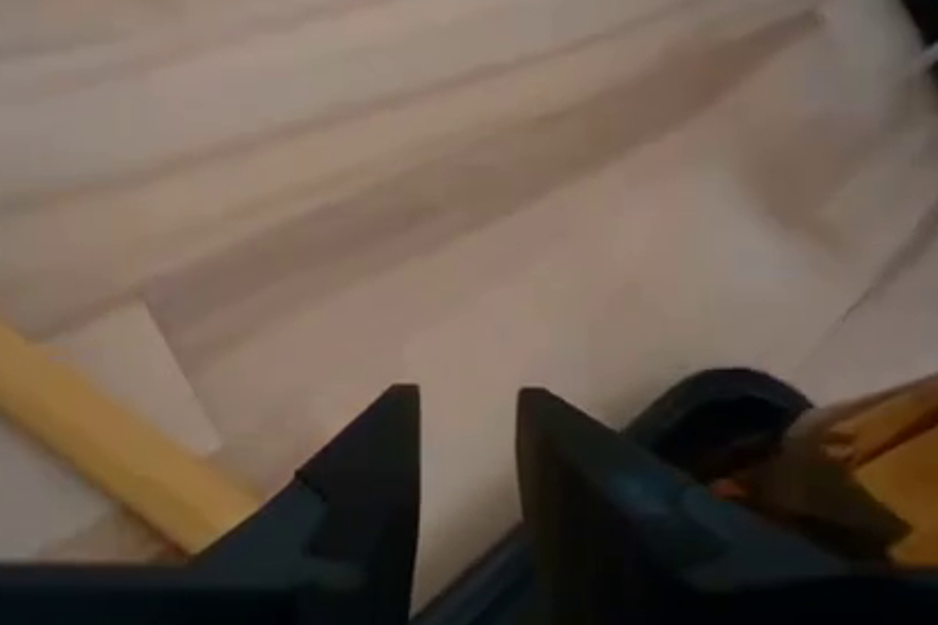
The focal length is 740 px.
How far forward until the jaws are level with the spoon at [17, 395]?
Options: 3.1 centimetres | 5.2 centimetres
5.2 centimetres
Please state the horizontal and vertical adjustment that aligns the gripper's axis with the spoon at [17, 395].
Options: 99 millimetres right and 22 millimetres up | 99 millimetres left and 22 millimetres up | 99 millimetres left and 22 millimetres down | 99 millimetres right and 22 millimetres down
99 millimetres left and 22 millimetres down
